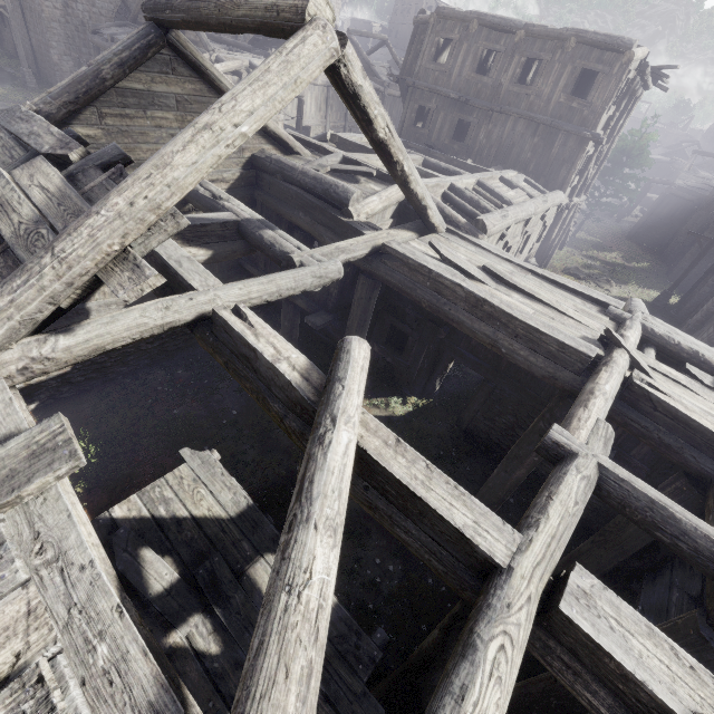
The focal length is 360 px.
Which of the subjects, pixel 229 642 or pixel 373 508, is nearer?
pixel 373 508

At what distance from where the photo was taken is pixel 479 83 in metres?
16.7

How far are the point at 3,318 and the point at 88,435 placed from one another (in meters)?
6.03

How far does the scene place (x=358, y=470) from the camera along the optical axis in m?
3.68

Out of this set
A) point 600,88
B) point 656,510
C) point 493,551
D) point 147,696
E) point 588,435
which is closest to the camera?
point 147,696

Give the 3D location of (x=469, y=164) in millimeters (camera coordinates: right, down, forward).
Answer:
(4551, -7812, 14492)

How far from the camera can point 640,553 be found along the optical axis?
20.6 feet

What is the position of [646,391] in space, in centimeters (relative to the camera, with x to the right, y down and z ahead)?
(426, 50, 525)

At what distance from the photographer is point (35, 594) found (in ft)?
7.10

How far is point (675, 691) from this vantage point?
97.0 inches

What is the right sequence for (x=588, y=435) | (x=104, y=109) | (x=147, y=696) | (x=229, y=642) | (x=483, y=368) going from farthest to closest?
(x=483, y=368) → (x=104, y=109) → (x=229, y=642) → (x=588, y=435) → (x=147, y=696)

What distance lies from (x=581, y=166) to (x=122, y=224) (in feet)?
66.1

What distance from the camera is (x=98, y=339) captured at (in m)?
3.86

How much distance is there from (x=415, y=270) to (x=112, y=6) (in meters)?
37.0

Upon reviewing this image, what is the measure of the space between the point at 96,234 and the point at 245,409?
7406mm

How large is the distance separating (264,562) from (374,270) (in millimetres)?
5705

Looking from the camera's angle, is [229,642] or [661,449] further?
[661,449]

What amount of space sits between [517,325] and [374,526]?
18.9 ft

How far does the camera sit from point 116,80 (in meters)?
6.46

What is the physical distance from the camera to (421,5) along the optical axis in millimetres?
48281

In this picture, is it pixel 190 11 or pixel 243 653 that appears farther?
pixel 190 11

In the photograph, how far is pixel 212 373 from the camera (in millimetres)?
10953

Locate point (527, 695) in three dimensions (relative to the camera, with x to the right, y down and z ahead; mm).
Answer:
(2817, 5605, 5910)
